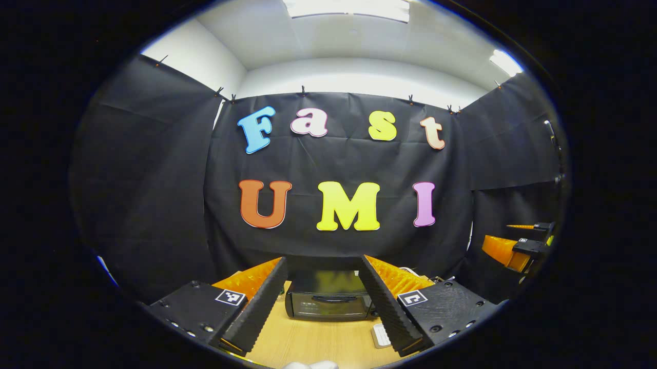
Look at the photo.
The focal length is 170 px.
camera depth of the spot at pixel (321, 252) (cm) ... 79.9
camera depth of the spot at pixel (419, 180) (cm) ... 85.1
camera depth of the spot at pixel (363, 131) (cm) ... 92.9
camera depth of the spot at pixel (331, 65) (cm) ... 116.9
